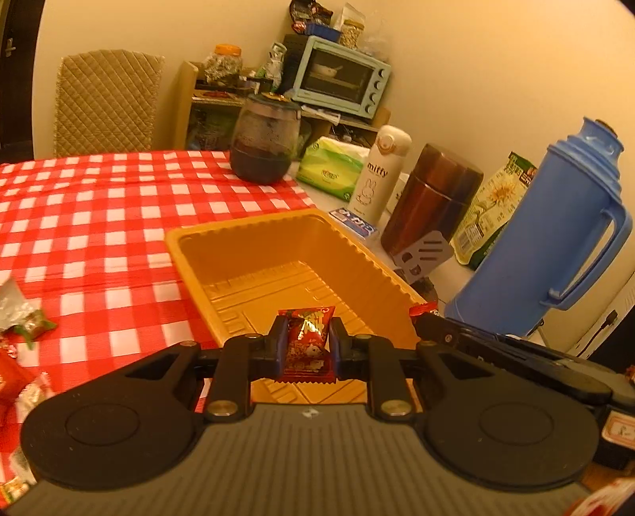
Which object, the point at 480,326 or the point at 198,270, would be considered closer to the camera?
the point at 198,270

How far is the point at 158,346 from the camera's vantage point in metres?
0.238

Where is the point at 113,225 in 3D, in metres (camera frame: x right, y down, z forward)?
(-0.267, -0.035, 0.340)

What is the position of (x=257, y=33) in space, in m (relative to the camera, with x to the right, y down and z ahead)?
(-0.235, -0.994, 1.076)

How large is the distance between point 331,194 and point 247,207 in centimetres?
21.1

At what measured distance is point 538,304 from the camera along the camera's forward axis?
0.279m

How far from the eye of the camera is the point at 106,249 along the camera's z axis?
0.991 feet

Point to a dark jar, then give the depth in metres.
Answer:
(264,139), 0.496 metres

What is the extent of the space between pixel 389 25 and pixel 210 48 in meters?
0.847

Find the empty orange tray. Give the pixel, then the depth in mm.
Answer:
(278,254), 372 mm

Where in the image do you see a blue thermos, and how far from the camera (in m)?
(556, 238), 0.248 m

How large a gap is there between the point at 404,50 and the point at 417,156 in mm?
529

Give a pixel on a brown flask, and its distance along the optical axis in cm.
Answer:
[429,206], 42.2 cm

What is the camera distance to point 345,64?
110.0 cm

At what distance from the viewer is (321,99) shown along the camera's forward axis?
1142 millimetres

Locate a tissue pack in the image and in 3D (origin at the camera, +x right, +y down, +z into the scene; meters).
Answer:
[330,167], at (0.043, -0.173, 0.600)

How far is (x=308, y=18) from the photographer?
1070 millimetres

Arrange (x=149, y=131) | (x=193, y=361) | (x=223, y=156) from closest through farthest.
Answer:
1. (x=193, y=361)
2. (x=223, y=156)
3. (x=149, y=131)

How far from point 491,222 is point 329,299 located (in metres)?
0.387

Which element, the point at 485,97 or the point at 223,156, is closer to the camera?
the point at 223,156

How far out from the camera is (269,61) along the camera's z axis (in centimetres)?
109.9

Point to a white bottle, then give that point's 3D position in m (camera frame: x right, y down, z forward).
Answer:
[381, 167], at (0.124, -0.142, 0.482)

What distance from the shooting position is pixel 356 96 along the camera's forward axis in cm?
121.9
